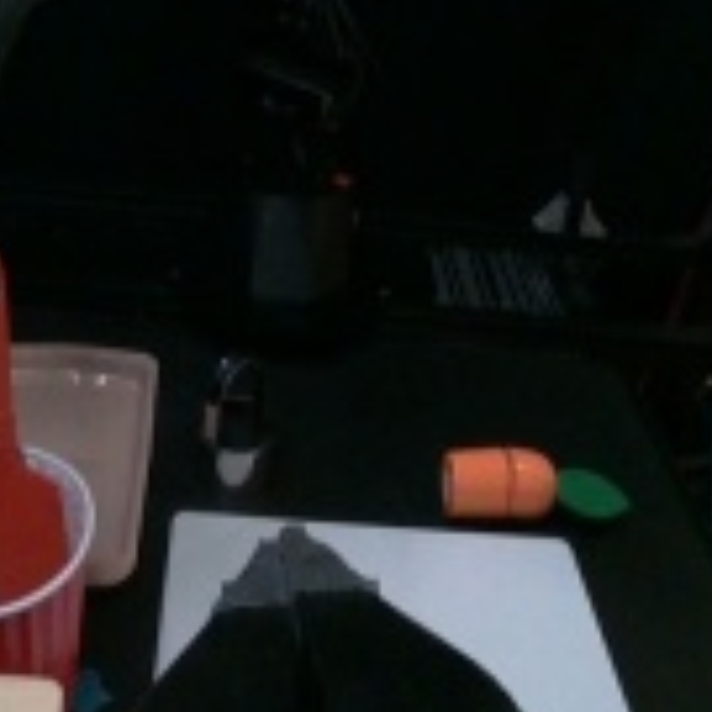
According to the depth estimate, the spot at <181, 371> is 609 mm from the camera.
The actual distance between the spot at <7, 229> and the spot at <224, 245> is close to 226 mm.
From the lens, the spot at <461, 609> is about 472 mm away.
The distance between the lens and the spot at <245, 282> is 670 mm.
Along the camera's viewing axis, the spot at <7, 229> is 745 mm out.
